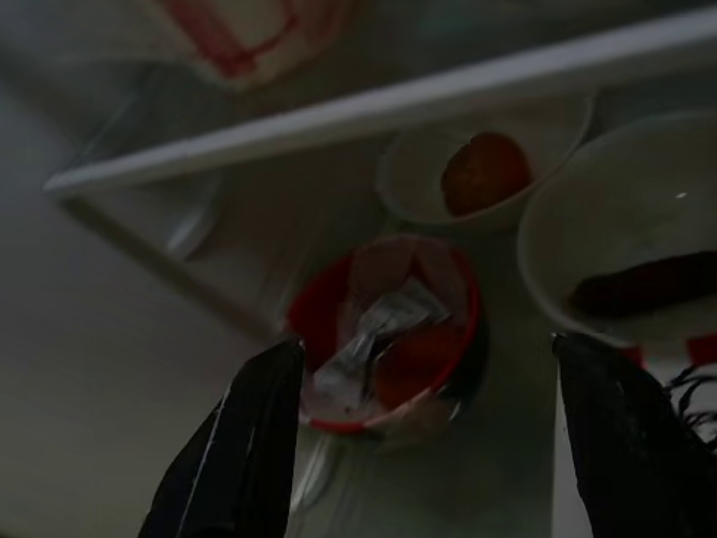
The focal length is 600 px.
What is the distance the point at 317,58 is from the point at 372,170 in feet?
0.835

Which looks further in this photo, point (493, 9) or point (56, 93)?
point (56, 93)

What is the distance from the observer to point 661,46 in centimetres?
11.1

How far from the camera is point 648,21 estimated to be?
11.9 cm

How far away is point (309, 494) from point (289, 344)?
0.304 m

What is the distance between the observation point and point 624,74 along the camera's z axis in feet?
0.384

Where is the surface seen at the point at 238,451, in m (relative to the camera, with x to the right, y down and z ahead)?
(-0.016, 0.024, 0.078)

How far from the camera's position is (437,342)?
1.152 feet

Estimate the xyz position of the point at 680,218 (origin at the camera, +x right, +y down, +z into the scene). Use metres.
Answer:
(0.189, -0.029, 0.342)

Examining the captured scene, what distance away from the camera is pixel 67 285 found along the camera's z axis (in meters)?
0.277

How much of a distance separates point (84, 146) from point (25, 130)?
2.6cm

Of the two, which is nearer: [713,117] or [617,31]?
[617,31]

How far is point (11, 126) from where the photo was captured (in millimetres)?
261

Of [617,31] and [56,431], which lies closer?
[617,31]

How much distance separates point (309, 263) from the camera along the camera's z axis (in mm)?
398

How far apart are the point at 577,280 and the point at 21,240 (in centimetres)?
28.6

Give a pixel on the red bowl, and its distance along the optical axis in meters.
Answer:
[391, 336], 0.368 meters

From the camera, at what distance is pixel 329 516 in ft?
1.269
